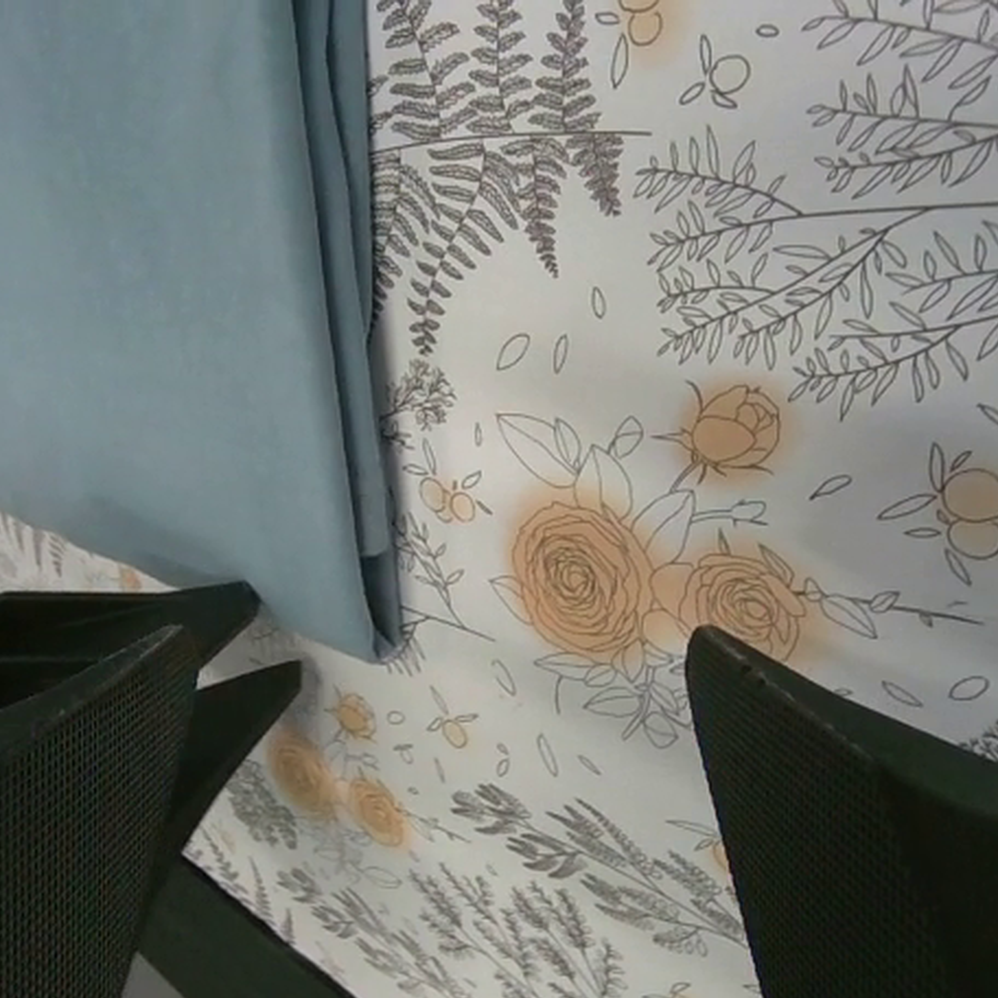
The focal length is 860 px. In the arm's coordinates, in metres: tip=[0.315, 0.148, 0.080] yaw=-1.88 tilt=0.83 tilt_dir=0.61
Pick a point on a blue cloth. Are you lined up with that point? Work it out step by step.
Blue cloth: pixel (123, 184)
Going straight down, the gripper lands at: (637, 531)
Error right in the picture ≈ -0.158 m
Error up in the picture ≈ 0.072 m
Picture right, in the arm's axes = (cos(yaw), sin(yaw)) = (cos(-1.88), sin(-1.88)) = (-0.304, -0.953)
Picture up, in the arm's axes = (-sin(yaw), cos(yaw)) = (0.953, -0.304)
Move = error right × picture right + error up × picture up = -0.158 × (-0.304, -0.953) + 0.072 × (0.953, -0.304) = (0.117, 0.129) m
Target = tip + move = (0.315, 0.148) + (0.117, 0.129) = (0.432, 0.277) m
Distance to move = √(0.117² + 0.129²) = 0.174 m
Lined up (within 0.02 m)? 0.174 ≥ 0.02, so no
